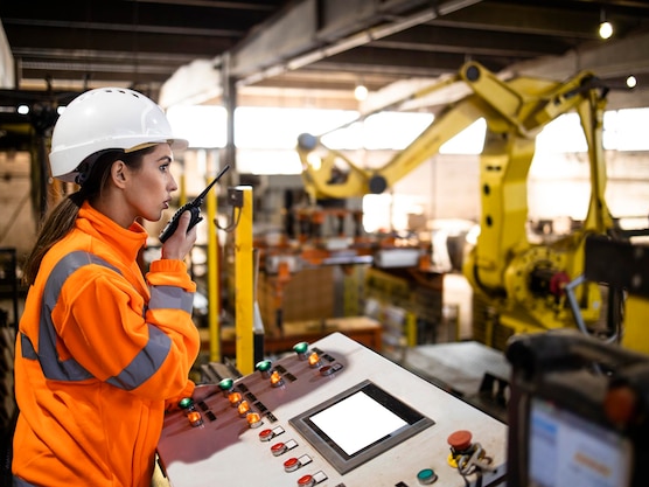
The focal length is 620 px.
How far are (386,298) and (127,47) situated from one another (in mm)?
5570

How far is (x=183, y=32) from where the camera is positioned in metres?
8.49

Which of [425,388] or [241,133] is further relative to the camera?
[241,133]

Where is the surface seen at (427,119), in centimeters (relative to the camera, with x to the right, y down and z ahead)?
(293, -351, 1772)

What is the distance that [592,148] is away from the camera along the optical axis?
567 centimetres

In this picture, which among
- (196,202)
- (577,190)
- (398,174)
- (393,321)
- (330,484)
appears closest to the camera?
(330,484)

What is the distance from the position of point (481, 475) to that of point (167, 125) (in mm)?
1510

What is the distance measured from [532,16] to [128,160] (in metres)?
7.72

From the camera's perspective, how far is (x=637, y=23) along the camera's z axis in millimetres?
8853

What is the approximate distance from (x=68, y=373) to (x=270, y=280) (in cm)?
487

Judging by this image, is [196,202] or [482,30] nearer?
[196,202]

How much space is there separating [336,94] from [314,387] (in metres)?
16.8

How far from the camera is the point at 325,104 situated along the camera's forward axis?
18365mm

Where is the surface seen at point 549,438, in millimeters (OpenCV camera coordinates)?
(418, 362, 1167)

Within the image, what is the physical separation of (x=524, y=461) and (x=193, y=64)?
10.6 meters

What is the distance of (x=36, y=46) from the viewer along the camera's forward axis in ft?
28.8

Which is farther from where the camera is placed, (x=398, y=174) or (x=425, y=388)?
(x=398, y=174)

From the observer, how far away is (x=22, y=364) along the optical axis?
1.95 m

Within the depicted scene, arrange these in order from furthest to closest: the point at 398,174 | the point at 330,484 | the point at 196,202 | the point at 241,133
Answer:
the point at 241,133
the point at 398,174
the point at 196,202
the point at 330,484

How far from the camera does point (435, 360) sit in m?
6.05

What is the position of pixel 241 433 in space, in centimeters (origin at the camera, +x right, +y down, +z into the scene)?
(-30, 68, 220)

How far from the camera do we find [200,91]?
34.7 feet

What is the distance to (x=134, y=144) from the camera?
202 cm
